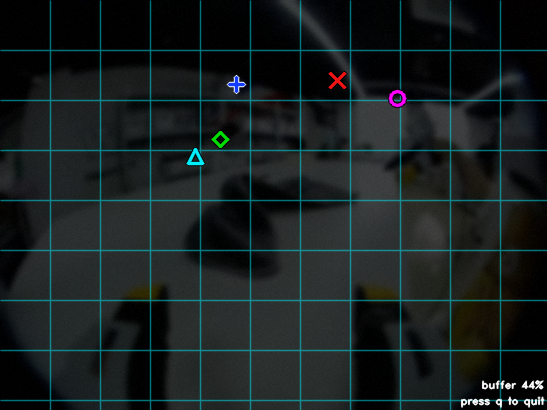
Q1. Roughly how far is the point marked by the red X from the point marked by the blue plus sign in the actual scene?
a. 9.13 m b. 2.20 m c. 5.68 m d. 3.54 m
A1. d. 3.54 m

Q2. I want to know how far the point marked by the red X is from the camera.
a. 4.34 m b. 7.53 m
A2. a. 4.34 m

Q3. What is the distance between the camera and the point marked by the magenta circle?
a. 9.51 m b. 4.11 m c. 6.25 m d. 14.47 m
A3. b. 4.11 m

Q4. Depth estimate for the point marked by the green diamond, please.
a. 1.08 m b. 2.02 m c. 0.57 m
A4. b. 2.02 m

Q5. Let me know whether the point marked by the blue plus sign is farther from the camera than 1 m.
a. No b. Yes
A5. b. Yes

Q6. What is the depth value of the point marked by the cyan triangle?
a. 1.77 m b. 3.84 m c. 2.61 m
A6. c. 2.61 m

